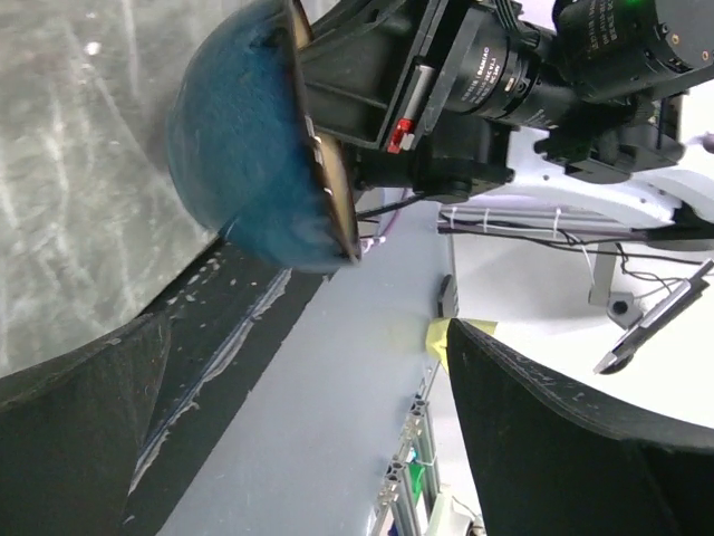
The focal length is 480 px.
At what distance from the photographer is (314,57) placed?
0.236 metres

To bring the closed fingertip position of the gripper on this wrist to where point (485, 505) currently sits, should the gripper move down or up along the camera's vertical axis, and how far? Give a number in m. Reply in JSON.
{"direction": "down", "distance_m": 0.036}

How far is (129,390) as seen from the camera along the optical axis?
0.117 metres

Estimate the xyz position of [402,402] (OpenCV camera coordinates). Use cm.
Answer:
(6.9, 20.9, 75.5)

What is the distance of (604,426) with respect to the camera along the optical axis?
0.072 metres

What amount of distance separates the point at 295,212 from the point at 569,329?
1029 millimetres

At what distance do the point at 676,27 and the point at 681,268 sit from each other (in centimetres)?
65.0

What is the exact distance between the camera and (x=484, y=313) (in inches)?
44.94

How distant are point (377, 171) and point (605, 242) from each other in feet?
1.527

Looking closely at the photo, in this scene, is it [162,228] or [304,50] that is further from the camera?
[162,228]

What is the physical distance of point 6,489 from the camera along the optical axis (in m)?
0.071

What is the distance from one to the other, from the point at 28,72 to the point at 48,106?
0.053ft

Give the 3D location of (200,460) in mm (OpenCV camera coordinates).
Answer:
(-110, 135, 330)

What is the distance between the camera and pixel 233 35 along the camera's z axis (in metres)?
0.172

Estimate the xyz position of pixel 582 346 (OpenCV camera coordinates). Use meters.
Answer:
(0.485, 0.170, 1.067)

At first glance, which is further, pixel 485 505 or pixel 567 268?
pixel 567 268

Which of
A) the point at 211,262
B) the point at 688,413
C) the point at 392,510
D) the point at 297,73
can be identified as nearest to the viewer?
the point at 297,73

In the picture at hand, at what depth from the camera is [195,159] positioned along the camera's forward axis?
180 millimetres

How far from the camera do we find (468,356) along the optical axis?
127 millimetres

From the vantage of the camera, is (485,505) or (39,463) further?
(485,505)

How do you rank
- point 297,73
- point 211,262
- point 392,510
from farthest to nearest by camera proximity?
point 392,510, point 211,262, point 297,73

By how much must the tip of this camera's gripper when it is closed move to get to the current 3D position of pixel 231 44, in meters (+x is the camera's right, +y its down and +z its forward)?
(-0.029, -0.099, 0.022)

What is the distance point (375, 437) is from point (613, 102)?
1.703 ft

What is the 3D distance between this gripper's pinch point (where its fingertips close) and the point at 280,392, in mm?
294

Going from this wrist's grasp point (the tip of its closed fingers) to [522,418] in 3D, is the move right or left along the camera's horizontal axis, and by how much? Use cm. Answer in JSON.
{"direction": "right", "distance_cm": 4.7}

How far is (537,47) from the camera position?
26.2 cm

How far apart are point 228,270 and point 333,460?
29.9cm
